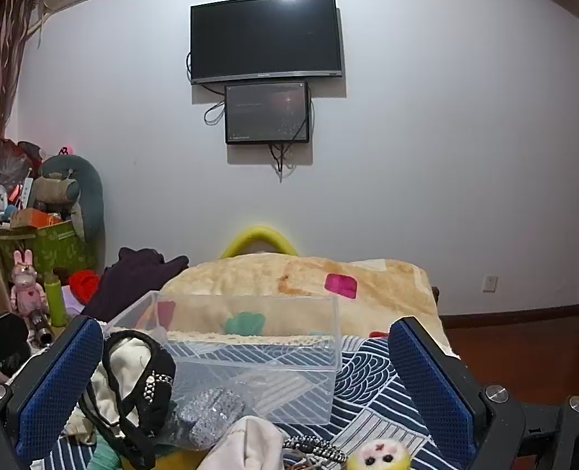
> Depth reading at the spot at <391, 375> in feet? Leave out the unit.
1.1
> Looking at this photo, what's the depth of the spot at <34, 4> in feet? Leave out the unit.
4.8
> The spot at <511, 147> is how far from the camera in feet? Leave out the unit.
4.9
